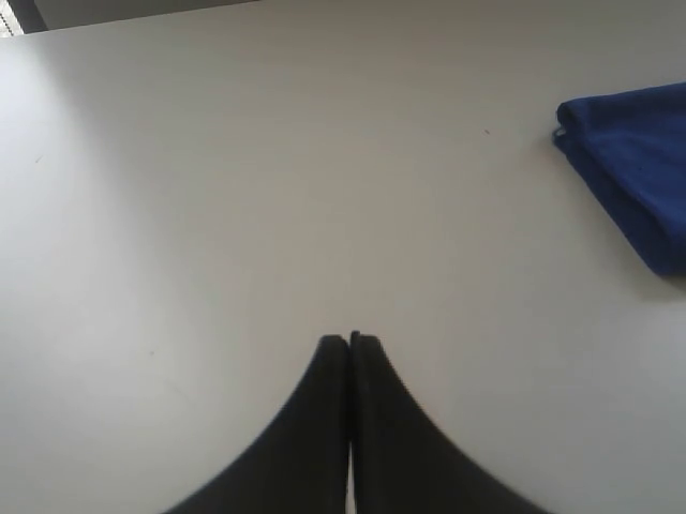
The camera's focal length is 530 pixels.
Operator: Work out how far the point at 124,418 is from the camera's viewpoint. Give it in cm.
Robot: 23.6cm.
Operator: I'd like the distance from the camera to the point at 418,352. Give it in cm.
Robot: 24.8cm.
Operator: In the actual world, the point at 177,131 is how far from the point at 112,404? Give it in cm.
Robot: 24.6cm.
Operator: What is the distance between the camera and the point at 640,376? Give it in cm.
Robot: 23.0cm.
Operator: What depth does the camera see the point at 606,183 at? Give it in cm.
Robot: 31.4cm.
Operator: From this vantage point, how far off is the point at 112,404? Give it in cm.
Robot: 24.2cm.
